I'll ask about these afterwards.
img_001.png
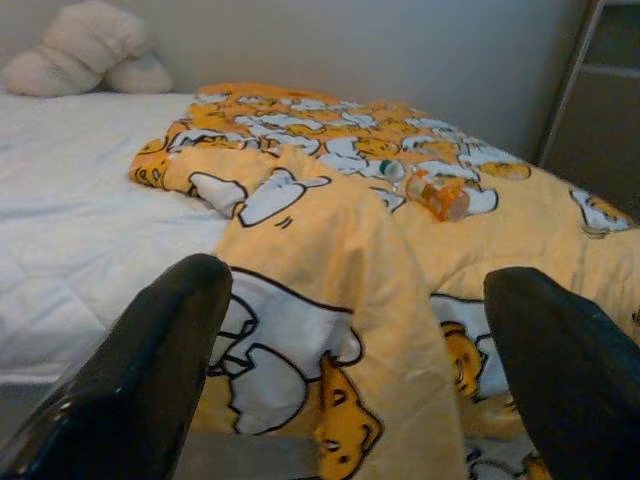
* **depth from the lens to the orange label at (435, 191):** 645 mm
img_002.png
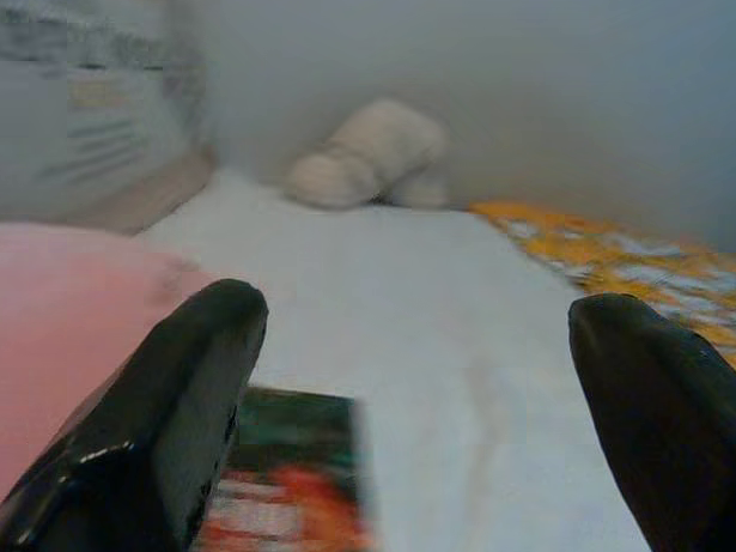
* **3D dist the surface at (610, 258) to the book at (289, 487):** 1032 mm
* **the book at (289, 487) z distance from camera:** 346 mm
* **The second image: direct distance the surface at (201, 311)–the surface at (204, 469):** 26 mm
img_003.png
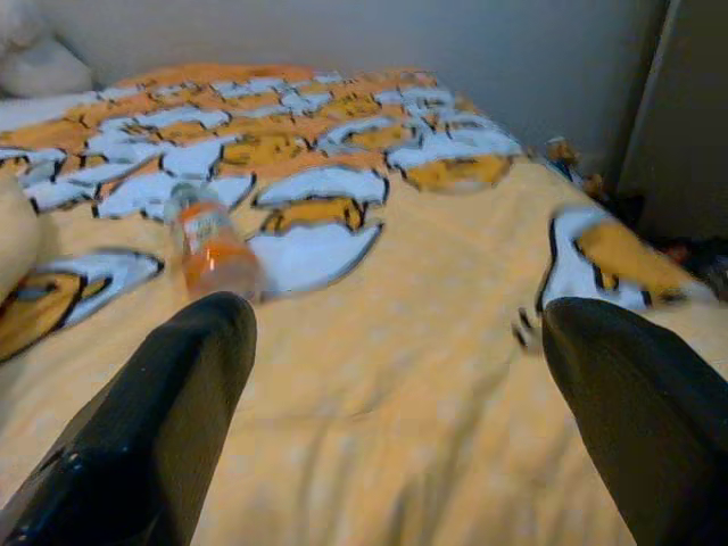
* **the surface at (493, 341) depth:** 303 mm
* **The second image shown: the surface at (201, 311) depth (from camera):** 86 mm
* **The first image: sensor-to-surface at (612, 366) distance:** 62 mm
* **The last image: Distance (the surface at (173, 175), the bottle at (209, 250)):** 297 mm
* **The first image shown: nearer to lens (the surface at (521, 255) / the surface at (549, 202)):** the surface at (521, 255)
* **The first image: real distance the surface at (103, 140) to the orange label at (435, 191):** 710 mm
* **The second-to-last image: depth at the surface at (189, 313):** 86 mm
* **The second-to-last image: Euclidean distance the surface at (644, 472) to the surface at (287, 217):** 990 mm
